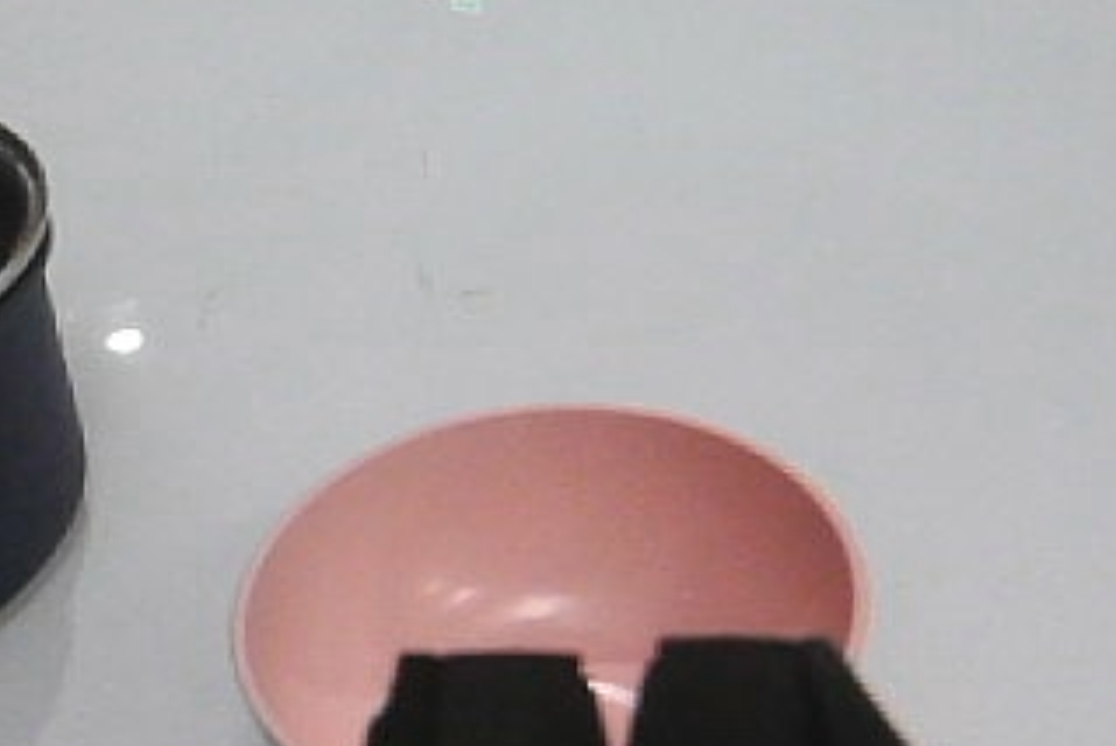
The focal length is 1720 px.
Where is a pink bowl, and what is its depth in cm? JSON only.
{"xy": [582, 530], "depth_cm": 42.6}
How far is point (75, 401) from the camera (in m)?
0.54
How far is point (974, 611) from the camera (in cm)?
44.0
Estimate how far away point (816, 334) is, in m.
0.56
